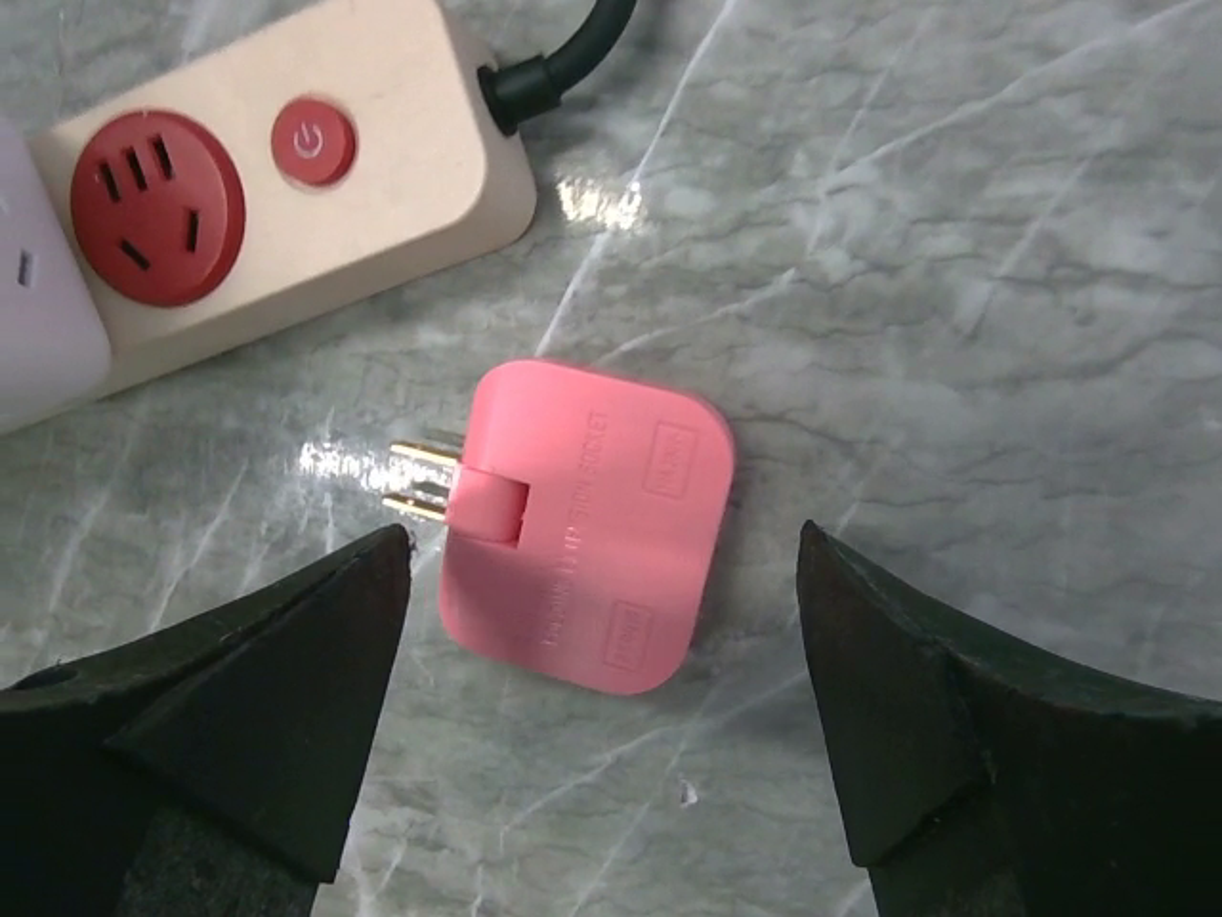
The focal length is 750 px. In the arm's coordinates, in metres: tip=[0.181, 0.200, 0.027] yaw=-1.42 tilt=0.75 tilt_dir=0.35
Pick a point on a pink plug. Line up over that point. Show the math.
Pink plug: pixel (583, 526)
Going straight down, the gripper lands at: (602, 543)
Gap right in the picture ≈ -0.004 m
Gap up in the picture ≈ 0.004 m
Picture right, in the arm's axes = (cos(yaw), sin(yaw)) = (cos(-1.42), sin(-1.42)) = (0.150, -0.989)
Picture up, in the arm's axes = (-sin(yaw), cos(yaw)) = (0.989, 0.150)
Move = gap right * picture right + gap up * picture up = -0.004 * (0.150, -0.989) + 0.004 * (0.989, 0.150) = (0.003, 0.005) m
New position = tip + move = (0.181, 0.200) + (0.003, 0.005) = (0.184, 0.205) m
Length of the move = sqrt(0.003^2 + 0.005^2) = 0.006 m
Lined up to begin with (within 0.02 m)? 0.006 < 0.02, so yes
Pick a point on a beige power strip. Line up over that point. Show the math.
Beige power strip: pixel (384, 155)
Going straight down, the gripper lands at: (602, 543)
Gap right in the picture ≈ -0.036 m
Gap up in the picture ≈ 0.074 m
Picture right, in the arm's axes = (cos(yaw), sin(yaw)) = (cos(-1.42), sin(-1.42)) = (0.150, -0.989)
Picture up, in the arm's axes = (-sin(yaw), cos(yaw)) = (0.989, 0.150)
Move = gap right * picture right + gap up * picture up = -0.036 * (0.150, -0.989) + 0.074 * (0.989, 0.150) = (0.068, 0.047) m
New position = tip + move = (0.181, 0.200) + (0.068, 0.047) = (0.249, 0.247) m
Length of the move = sqrt(0.068^2 + 0.047^2) = 0.083 m
Lined up to begin with (within 0.02 m)? 0.083 >= 0.02, so no
